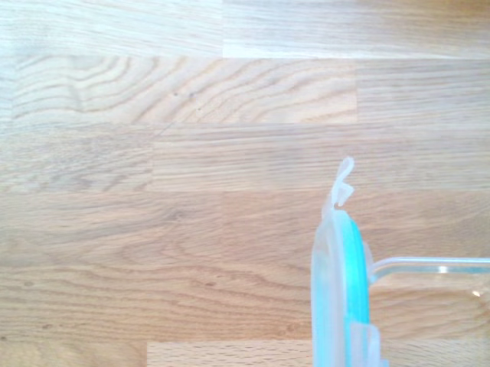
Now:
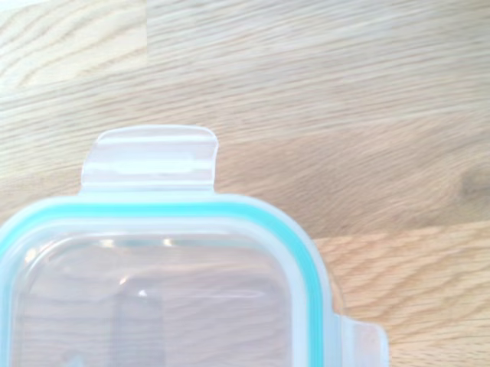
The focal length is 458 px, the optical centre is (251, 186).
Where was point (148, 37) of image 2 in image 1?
[358, 102]
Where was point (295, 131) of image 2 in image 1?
[463, 186]
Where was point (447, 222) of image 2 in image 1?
out of view
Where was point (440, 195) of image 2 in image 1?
out of view
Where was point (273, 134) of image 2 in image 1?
[447, 186]
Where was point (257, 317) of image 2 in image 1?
[435, 312]
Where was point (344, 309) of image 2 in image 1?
out of view
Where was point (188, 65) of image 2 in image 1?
[387, 127]
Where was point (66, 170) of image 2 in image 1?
[292, 191]
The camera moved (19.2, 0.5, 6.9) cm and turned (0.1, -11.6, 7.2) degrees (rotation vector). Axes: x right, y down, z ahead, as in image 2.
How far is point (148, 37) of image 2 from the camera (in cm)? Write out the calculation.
In image 1: (358, 102)
Lens distortion: small
Corrected for the turn = (358, 102) rotated by (-0.1, 11.6, -7.2) degrees = (449, 77)
Parallax in x = 449 - 148 = 301 px
Pixels from centre = 449 - 251 = 198 px
Depth = (focal length * move right - pixels from centre * move ahead) / parallax = (458 * 19.2 - 198 * 6.9) / 301 = (8793.6 - 1366.2) / 301 = 7427.4 / 301 = 24.7 cm
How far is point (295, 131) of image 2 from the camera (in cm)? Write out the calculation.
In image 1: (463, 186)
Lens distortion: small
Corrected for the turn = (463, 186) rotated by (-0.1, 11.6, -7.2) degrees = (587, 151)
Parallax in x = 587 - 295 = 292 px
Pixels from centre = 587 - 251 = 336 px
Depth = (focal length * move right - pixels from centre * move ahead) / parallax = (458 * 19.2 - 336 * 6.9) / 292 = (8793.6 - 2318.4) / 292 = 6475.2 / 292 = 22.2 cm
